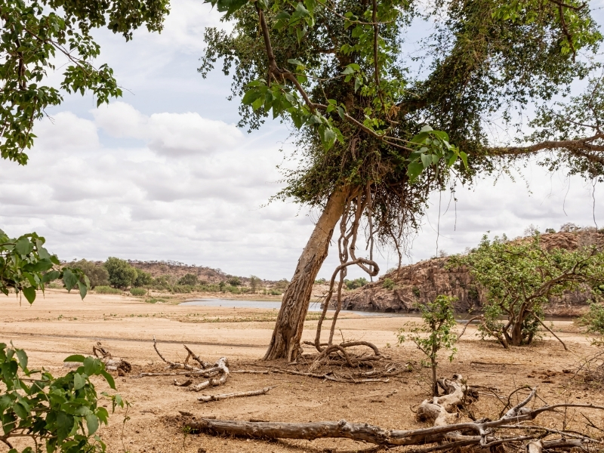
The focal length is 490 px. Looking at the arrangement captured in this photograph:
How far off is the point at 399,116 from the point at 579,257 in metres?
5.44

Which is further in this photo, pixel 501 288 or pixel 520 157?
pixel 501 288

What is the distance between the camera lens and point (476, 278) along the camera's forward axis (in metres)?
13.7

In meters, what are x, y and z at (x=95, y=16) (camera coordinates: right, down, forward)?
(-3.12, -3.17, 7.39)

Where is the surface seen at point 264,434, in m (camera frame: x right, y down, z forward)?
(-0.37, 2.06, 4.85)

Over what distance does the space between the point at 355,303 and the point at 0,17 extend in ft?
167

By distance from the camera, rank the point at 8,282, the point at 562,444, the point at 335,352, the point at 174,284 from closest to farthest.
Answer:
the point at 8,282
the point at 562,444
the point at 335,352
the point at 174,284

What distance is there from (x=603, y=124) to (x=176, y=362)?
987 centimetres

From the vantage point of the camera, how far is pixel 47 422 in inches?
88.0

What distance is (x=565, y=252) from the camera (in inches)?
505

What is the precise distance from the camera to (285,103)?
2.38 m

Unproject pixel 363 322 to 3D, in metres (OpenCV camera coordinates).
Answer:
(3.46, 5.36, 27.48)

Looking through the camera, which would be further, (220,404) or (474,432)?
(220,404)

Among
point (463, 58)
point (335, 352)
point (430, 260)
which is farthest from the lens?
point (430, 260)

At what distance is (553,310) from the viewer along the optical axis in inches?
1480

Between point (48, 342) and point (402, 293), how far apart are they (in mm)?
39542

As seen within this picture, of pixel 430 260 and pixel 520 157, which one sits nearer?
pixel 520 157

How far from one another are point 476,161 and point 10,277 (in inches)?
396

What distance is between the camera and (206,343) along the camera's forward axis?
48.9 feet

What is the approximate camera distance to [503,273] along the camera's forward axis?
12.9 meters

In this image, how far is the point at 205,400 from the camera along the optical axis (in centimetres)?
655

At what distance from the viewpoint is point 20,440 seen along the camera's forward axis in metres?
4.89

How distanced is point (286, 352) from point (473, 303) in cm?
3770
